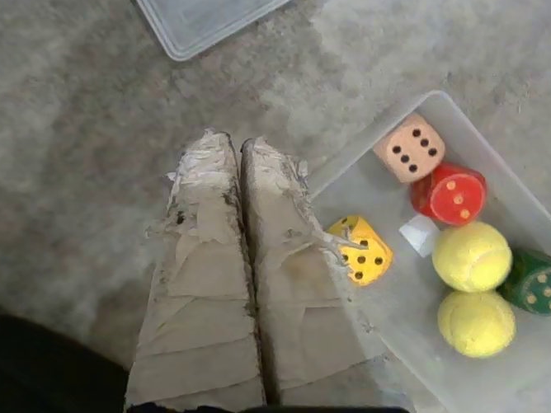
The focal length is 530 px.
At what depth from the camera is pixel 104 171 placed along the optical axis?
0.500m

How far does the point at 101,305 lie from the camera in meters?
0.540

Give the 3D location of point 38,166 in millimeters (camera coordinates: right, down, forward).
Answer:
(-232, -39, 492)

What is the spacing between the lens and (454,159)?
49.9 cm

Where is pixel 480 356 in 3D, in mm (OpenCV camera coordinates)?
(185, 138, 530)

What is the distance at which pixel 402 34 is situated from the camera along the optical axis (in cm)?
49.0

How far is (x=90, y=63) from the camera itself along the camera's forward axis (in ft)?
1.542

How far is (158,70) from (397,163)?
228mm

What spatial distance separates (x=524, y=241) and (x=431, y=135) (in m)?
0.150

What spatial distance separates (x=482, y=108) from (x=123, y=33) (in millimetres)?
335

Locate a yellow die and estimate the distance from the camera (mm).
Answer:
(366, 256), 491 mm

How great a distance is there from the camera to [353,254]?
489mm

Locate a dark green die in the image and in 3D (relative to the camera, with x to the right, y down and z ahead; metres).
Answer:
(540, 283), at (0.231, 0.068, 0.514)

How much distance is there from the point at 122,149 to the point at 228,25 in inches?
6.01

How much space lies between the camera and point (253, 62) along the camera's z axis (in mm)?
485

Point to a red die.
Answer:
[449,194]

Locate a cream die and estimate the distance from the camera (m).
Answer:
[410,147], 0.467 m

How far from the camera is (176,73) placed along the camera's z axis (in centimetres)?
48.1
